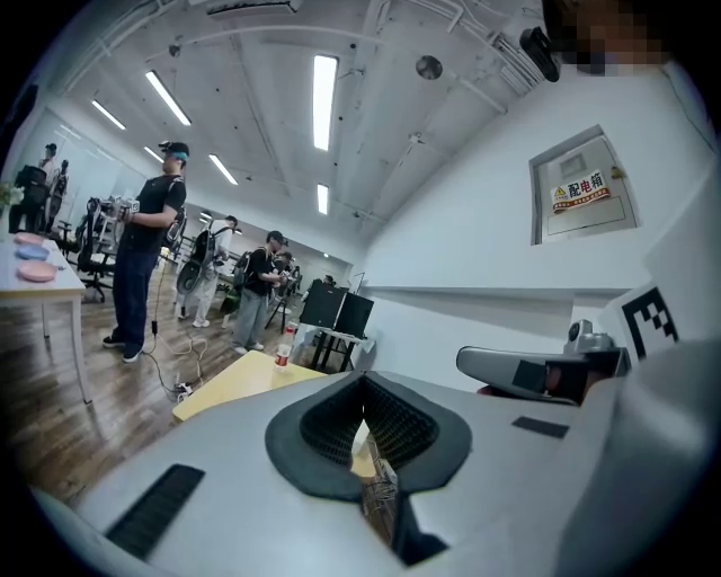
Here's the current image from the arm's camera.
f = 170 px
distance from camera to the table at 231,388 - 0.49 meters.
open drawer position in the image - Not found.
